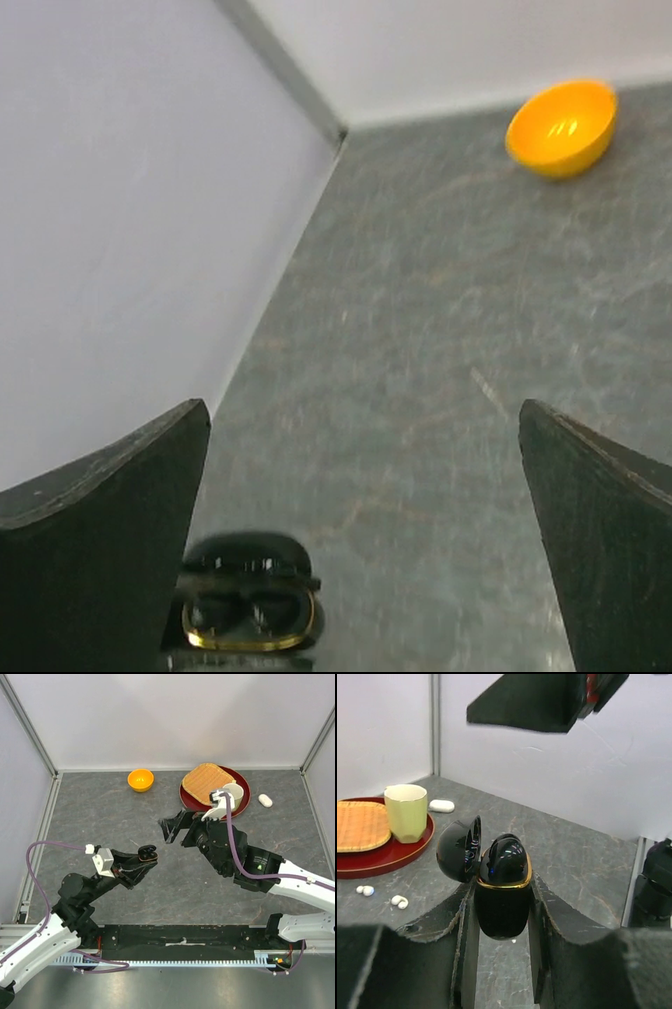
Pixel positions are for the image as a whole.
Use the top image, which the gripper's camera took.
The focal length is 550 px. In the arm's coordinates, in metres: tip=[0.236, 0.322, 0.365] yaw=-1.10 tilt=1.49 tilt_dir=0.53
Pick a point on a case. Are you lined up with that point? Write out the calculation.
Case: at (251, 611)
Spot straight below the gripper: (627, 596)
Gap right in the image: about -0.087 m
Gap up in the image: about -0.036 m
Image right, in the arm's axes = (cos(yaw), sin(yaw)) = (cos(-1.10), sin(-1.10)) = (0.454, -0.891)
Image up, in the arm's axes = (-sin(yaw), cos(yaw)) = (0.891, 0.454)
Move = gap right * image right + gap up * image up = -0.087 * (0.454, -0.891) + (-0.036) * (0.891, 0.454) = (-0.072, 0.061) m
Goal = tip + move = (0.236, 0.322) + (-0.072, 0.061) = (0.164, 0.383) m
Length of the move = sqrt((-0.072)^2 + 0.061^2) = 0.094 m
Lined up (within 0.02 m)? 0.094 >= 0.02, so no
